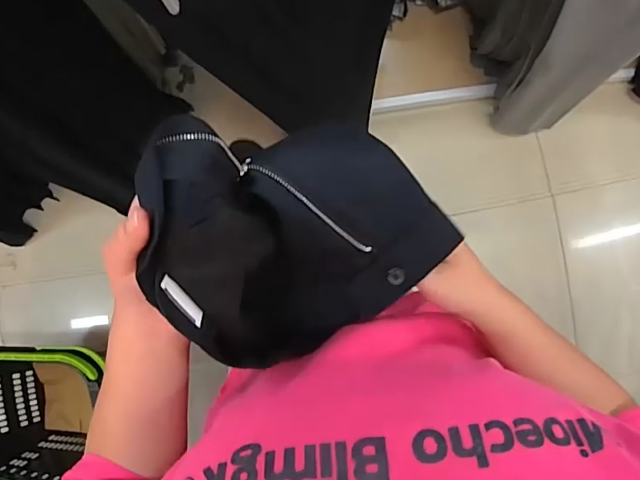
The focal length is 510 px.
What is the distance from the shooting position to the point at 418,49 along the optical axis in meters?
1.476

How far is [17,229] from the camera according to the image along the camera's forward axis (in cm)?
150.2

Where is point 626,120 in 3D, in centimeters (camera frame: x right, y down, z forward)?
(100.0, -36.7, 140.2)

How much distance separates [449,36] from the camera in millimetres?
1408

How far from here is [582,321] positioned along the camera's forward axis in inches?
55.02

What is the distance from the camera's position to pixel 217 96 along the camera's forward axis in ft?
5.117

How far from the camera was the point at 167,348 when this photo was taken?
325 millimetres

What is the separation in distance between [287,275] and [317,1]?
1.161 ft

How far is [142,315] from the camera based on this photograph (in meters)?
0.308

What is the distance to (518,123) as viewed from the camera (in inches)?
49.55

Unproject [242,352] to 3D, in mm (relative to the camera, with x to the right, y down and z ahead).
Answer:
(-56, 82, 358)

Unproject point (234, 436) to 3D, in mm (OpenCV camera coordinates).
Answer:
(-49, 113, 272)

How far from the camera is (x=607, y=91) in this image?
4.617 feet
